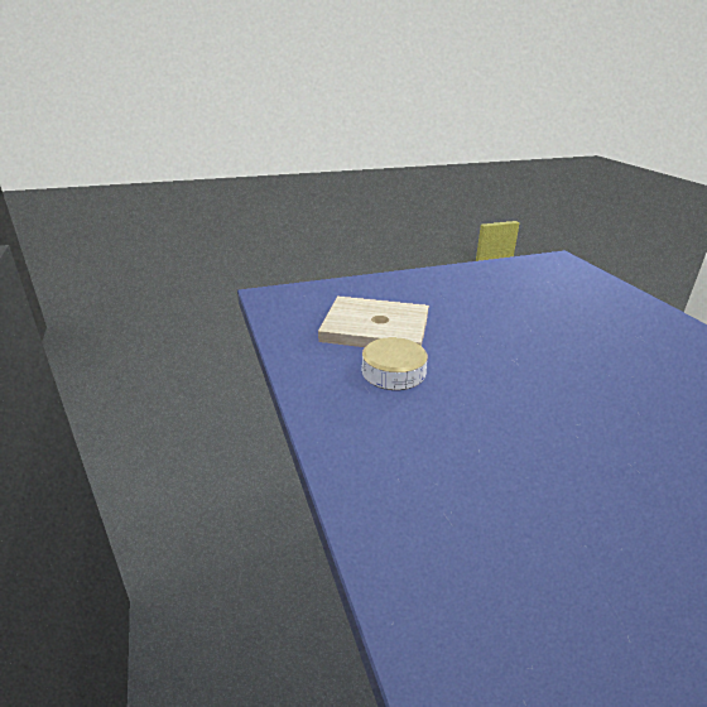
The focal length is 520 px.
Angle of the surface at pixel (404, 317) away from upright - 90 deg
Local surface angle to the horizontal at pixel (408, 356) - 0 deg
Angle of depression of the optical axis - 31 deg
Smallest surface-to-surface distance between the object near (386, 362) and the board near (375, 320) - 0.7 inches
